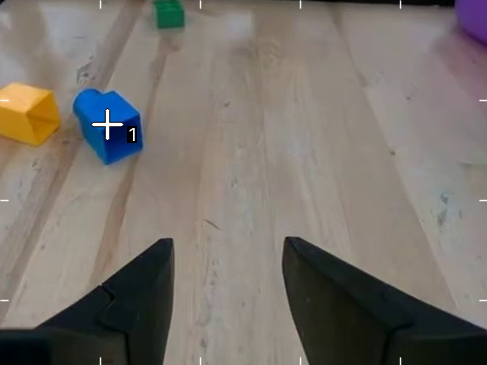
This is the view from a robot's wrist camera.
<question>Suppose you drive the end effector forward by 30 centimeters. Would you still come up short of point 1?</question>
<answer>no</answer>
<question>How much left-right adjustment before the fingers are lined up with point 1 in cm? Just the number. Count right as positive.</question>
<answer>-6.7</answer>
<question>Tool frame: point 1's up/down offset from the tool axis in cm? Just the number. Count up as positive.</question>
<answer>+0.8</answer>
